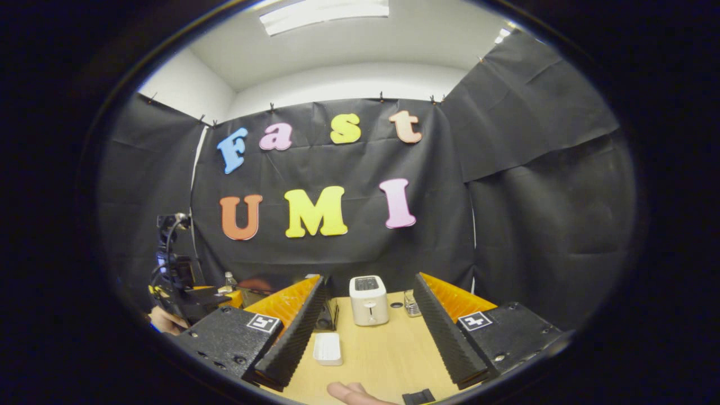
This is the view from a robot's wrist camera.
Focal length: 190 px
The spot at (352, 236) has a depth from the camera of thirty-eight inches.
Between the spot at (484, 237) and the spot at (394, 112), the object deeper in the scene is the spot at (394, 112).
Between the spot at (355, 338) and the spot at (476, 200), the lens is nearest to the spot at (355, 338).
From where the picture was taken, the spot at (339, 117) is about forty-one inches away.
The z-distance from the camera to the spot at (291, 185) is thirty-nine inches.
Taking depth into account, the spot at (355, 338) and the spot at (339, 117) are fifty-one inches apart.
